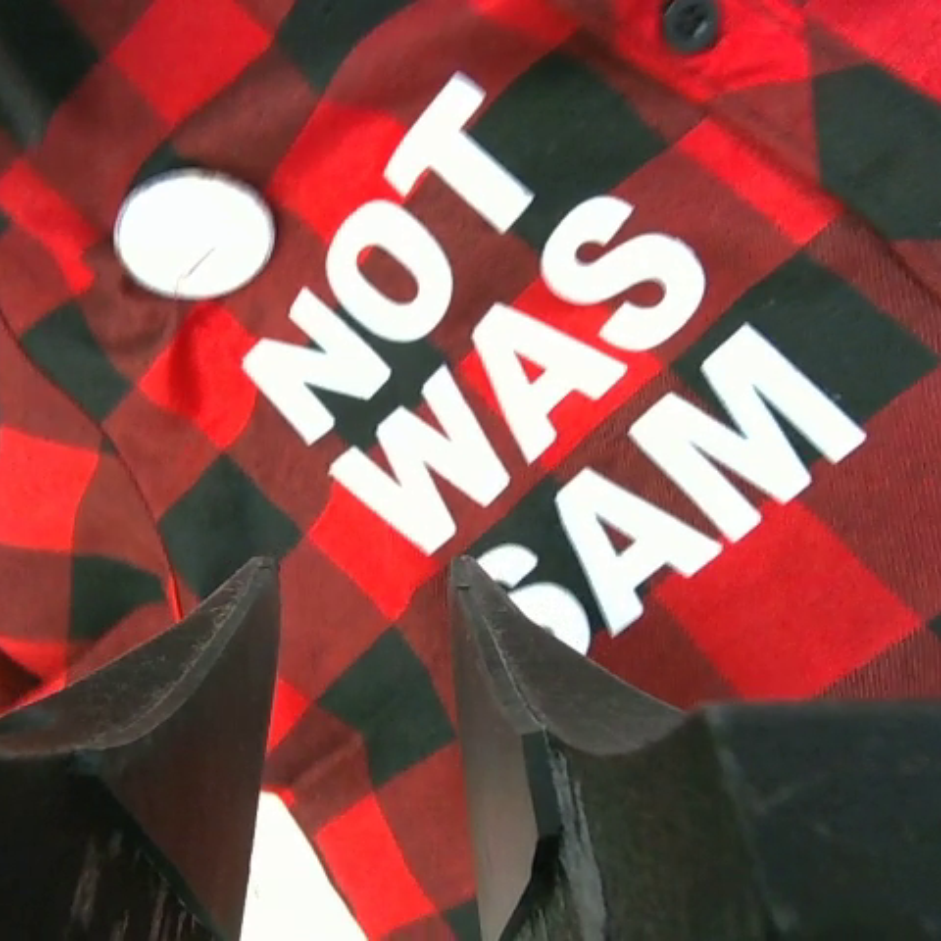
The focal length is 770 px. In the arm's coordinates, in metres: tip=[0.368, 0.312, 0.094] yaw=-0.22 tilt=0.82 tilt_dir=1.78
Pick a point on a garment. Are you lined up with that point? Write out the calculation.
Garment: pixel (626, 279)
Where the gripper would land if lowered straight down: (464, 518)
Offset right in the picture ≈ 0.039 m
Offset up in the picture ≈ 0.060 m
Picture right, in the arm's axes = (cos(yaw), sin(yaw)) = (cos(-0.22), sin(-0.22)) = (0.976, -0.218)
Picture up, in the arm's axes = (-sin(yaw), cos(yaw)) = (0.218, 0.976)
Move = offset right * picture right + offset up * picture up = 0.039 * (0.976, -0.218) + 0.060 * (0.218, 0.976) = (0.051, 0.050) m
Goal = tip + move = (0.368, 0.312) + (0.051, 0.050) = (0.419, 0.362) m
Length of the move = sqrt(0.051^2 + 0.050^2) = 0.071 m
Lined up (within 0.02 m)? 0.071 >= 0.02, so no
